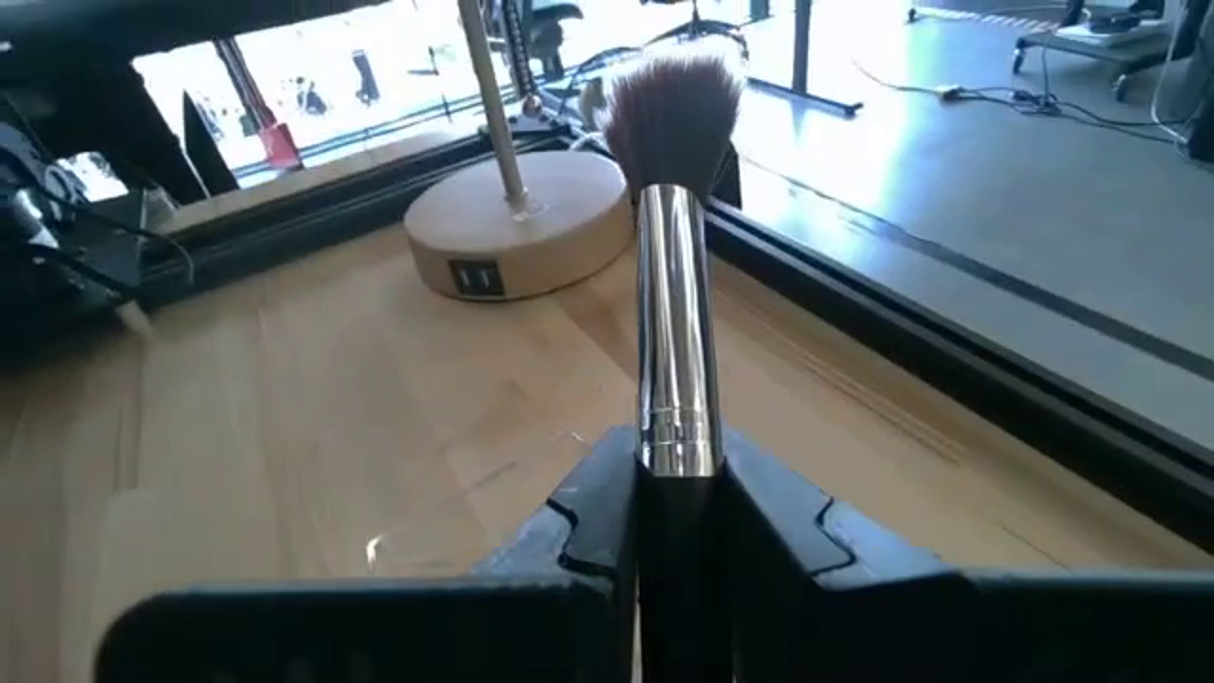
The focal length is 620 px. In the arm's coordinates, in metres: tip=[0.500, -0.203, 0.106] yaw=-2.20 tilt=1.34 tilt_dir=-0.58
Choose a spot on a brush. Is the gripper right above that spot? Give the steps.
Brush: pixel (678, 302)
Spot straight below the gripper: (678, 448)
Offset right in the image ≈ 0.004 m
Offset up in the image ≈ 0.005 m
Image right, in the arm's axes = (cos(yaw), sin(yaw)) = (cos(-2.20), sin(-2.20)) = (-0.589, -0.808)
Image up, in the arm's axes = (-sin(yaw), cos(yaw)) = (0.808, -0.589)
Move = offset right × image right + offset up × image up = 0.004 × (-0.589, -0.808) + 0.005 × (0.808, -0.589) = (0.002, -0.006) m
Target = tip + move = (0.500, -0.203) + (0.002, -0.006) = (0.502, -0.209) m
Length of the move = √(0.002² + (-0.006)²) = 0.006 m
Lined up (within 0.02 m)? 0.006 < 0.02, so yes
